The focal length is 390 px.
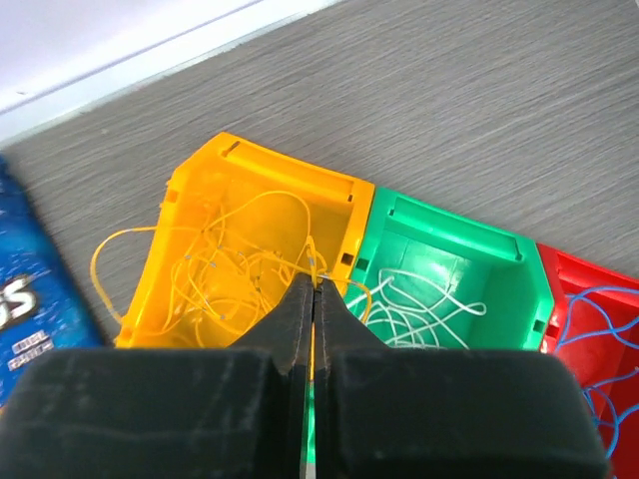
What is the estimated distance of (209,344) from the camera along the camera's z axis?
0.31 m

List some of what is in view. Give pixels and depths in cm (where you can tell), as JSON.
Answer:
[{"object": "thin yellow cable", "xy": [312, 252]}, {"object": "green bin", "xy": [449, 225], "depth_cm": 27.1}, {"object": "red bin", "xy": [589, 274], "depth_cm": 27.0}, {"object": "yellow bin", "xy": [201, 191], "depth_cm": 26.3}]

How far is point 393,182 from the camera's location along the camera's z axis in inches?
12.32

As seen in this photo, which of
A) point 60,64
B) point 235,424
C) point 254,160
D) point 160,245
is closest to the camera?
point 235,424

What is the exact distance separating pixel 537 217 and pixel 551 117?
82 mm

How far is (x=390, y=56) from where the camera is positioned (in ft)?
1.03

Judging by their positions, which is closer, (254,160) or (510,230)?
(254,160)

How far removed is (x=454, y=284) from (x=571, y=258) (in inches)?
3.23

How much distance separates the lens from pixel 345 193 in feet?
0.88

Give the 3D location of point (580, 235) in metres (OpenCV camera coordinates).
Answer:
(0.209, -0.003, 0.312)

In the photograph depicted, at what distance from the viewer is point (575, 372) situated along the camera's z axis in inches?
11.53

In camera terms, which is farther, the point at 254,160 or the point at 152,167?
the point at 152,167

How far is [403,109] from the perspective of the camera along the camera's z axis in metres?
0.31

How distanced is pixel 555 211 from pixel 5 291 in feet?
1.40

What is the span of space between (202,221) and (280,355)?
22.1 cm

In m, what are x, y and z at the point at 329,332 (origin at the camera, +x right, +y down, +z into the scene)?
(0.002, 0.022, 0.091)

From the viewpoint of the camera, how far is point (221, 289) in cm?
30.7

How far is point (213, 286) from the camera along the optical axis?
1.007 ft
